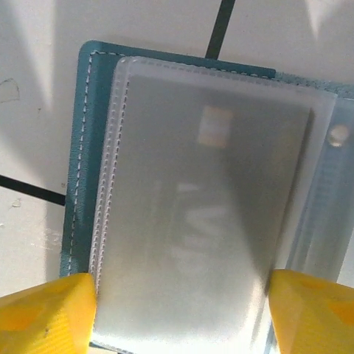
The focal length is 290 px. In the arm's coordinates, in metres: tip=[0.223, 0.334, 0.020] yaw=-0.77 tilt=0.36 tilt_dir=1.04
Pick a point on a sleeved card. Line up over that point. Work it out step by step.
Sleeved card: at (212, 200)
Where the gripper would land: (181, 286)
Error right in the image ≈ 0.010 m
Error up in the image ≈ 0.028 m
Image right, in the arm's axes = (cos(yaw), sin(yaw)) = (cos(-0.77), sin(-0.77)) = (0.718, -0.696)
Image up, in the arm's axes = (-sin(yaw), cos(yaw)) = (0.696, 0.718)
Move = error right · image right + error up · image up = 0.010 · (0.718, -0.696) + 0.028 · (0.696, 0.718) = (0.027, 0.013) m
New position = tip + move = (0.223, 0.334) + (0.027, 0.013) = (0.250, 0.347) m
Distance to move = √(0.027² + 0.013²) = 0.030 m
Lined up to begin with (within 0.02 m)? 0.030 ≥ 0.02, so no
